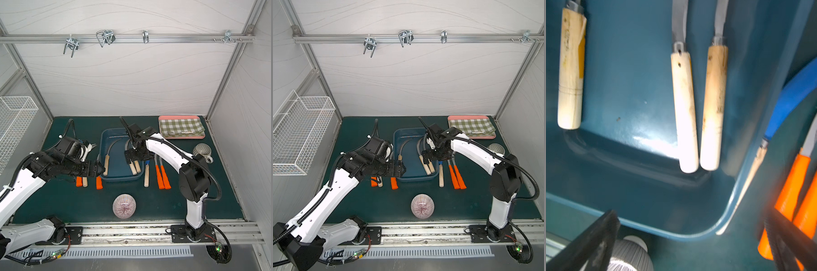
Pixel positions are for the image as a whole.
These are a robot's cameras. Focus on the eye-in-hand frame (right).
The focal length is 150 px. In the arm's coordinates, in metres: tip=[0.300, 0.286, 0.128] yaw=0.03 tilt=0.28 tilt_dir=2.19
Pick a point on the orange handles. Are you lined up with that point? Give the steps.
Orange handles: at (796, 187)
Going straight down, the gripper lands at: (699, 160)
Gap right in the image ≈ 0.115 m
Gap up in the image ≈ -0.029 m
Image right, in the arm's axes = (cos(yaw), sin(yaw)) = (cos(0.03), sin(0.03)) = (1.000, 0.030)
Image up, in the arm's axes = (-sin(yaw), cos(yaw)) = (-0.030, 1.000)
Move = gap right * image right + gap up * image up = 0.115 * (1.000, 0.030) + (-0.029) * (-0.030, 1.000) = (0.116, -0.026) m
Target = tip + move = (0.300, 0.286) + (0.116, -0.026) = (0.416, 0.260) m
Distance to move = sqrt(0.116^2 + (-0.026)^2) = 0.119 m
Lined up (within 0.02 m)? 0.119 >= 0.02, so no
